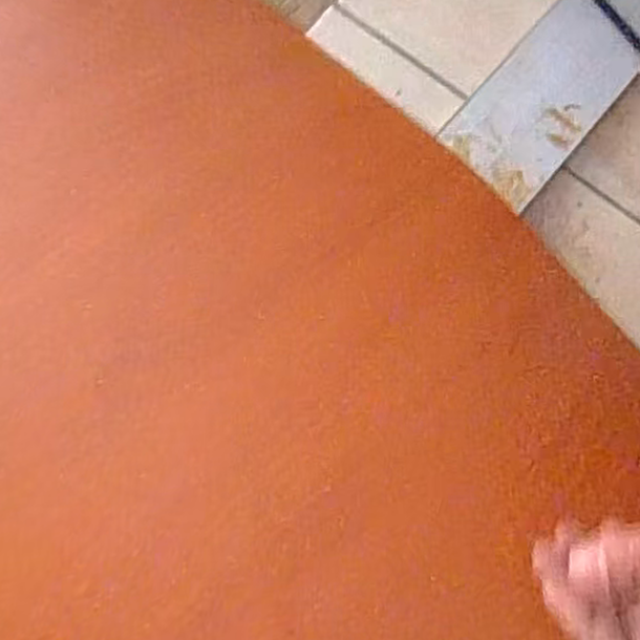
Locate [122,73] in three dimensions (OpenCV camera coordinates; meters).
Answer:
(-0.136, -0.174, 0.540)

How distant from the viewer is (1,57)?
1.720ft

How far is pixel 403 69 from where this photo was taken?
53.3 centimetres

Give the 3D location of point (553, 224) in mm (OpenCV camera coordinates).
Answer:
(163, -67, 511)

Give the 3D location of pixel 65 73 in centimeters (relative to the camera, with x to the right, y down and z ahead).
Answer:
(-17.0, -17.0, 53.3)

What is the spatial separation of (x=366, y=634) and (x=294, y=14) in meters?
0.426

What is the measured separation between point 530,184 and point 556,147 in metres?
0.034

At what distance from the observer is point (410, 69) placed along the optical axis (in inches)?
20.96

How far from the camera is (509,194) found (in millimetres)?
507

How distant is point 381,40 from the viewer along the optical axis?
1.761ft

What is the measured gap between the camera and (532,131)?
0.507 meters

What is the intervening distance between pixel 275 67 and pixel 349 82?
5.6cm

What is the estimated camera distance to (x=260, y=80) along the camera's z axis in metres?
0.549

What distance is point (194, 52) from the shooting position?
21.31 inches

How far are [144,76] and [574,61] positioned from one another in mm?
308

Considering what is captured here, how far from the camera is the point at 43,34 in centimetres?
52.2
